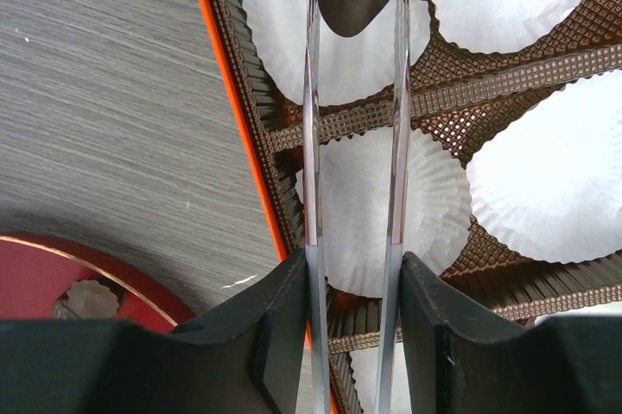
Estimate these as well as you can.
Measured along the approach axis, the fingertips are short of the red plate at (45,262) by 4.2 centimetres.
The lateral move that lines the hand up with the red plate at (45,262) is 19.3 centimetres to the left.
